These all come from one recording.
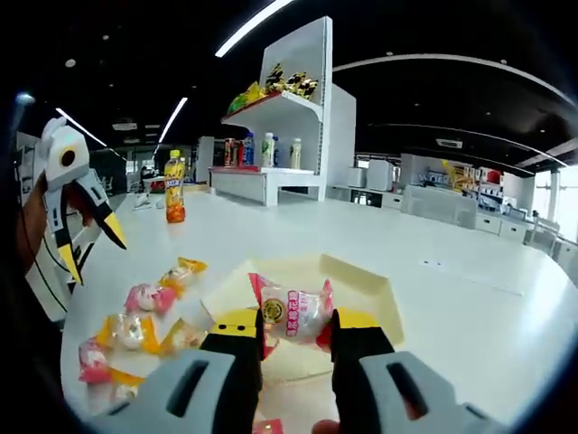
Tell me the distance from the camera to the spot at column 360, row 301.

Depth: 0.212 meters.

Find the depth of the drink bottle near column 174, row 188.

0.465 meters, roughly.

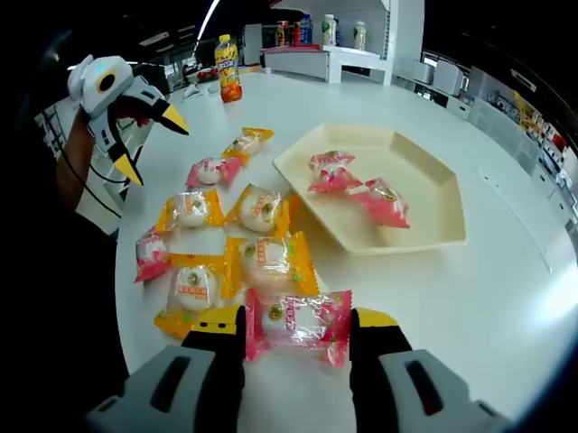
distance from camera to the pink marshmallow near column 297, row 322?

That's 0.094 meters.

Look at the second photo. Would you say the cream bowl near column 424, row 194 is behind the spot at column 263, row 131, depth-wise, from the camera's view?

No

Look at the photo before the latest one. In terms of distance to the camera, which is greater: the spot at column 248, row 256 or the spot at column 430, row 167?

It's the spot at column 430, row 167.

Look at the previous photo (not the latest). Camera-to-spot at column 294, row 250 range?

It's roughly 0.380 meters from the lens.

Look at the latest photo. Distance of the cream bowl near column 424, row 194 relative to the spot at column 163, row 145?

Just about 0.456 meters.

